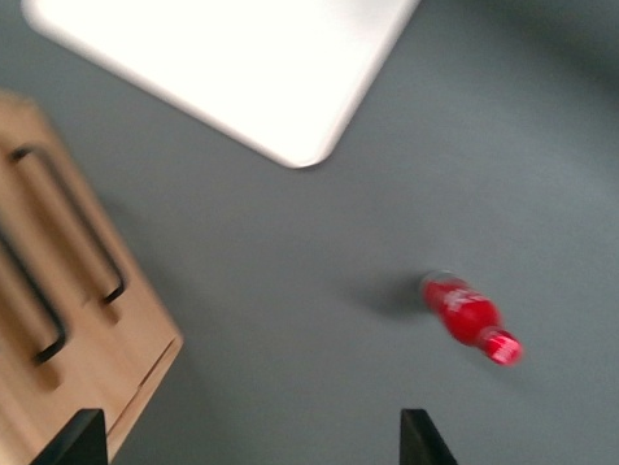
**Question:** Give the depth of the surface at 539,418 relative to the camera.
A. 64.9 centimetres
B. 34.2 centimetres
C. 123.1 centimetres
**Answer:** A. 64.9 centimetres

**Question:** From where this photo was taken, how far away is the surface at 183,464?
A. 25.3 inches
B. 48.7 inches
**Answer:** A. 25.3 inches

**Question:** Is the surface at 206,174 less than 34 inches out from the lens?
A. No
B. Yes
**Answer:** B. Yes

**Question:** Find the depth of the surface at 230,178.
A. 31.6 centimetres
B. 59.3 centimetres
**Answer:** B. 59.3 centimetres

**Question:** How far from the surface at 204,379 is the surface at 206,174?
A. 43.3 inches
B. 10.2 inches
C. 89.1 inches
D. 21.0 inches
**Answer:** B. 10.2 inches

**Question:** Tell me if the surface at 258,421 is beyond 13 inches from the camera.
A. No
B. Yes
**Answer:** B. Yes

